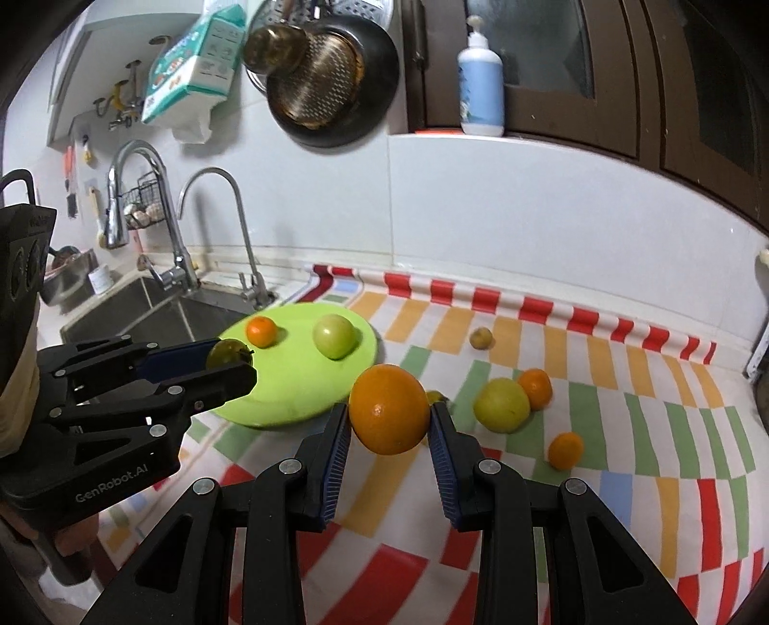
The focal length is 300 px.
<question>How wide do my fingers need to spread to hold the large orange at column 390, row 416, in millimetres? Just the number.</question>
<answer>34</answer>
<question>Quick one: depth of the plate at column 289, row 394, in millimetres? Just the number.</question>
<answer>292</answer>
<question>Please tell me the depth of the large orange at column 390, row 416 as seen from the camera. Answer in millimetres. Just the number.</question>
<answer>103</answer>
